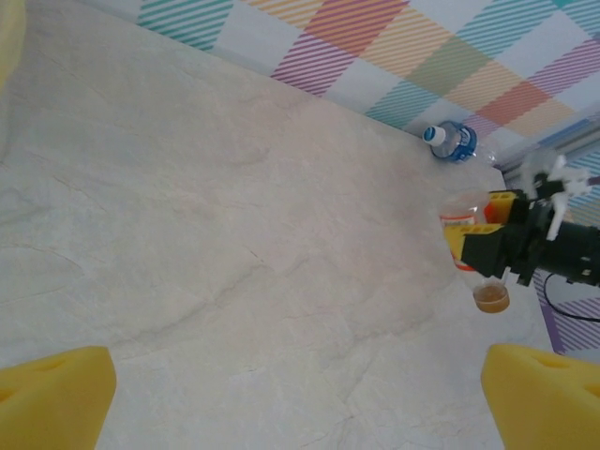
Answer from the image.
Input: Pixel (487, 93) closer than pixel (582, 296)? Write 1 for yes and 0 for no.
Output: 1
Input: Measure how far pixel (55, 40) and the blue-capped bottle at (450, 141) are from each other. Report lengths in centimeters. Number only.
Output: 56
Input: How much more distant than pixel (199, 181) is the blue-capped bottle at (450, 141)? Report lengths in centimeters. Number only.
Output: 23
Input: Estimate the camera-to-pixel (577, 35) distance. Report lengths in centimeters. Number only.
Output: 49
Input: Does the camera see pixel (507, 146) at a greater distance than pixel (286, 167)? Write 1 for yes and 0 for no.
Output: 1
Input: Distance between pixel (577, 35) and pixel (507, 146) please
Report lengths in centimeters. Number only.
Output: 27
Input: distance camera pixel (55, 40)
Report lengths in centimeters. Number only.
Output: 35
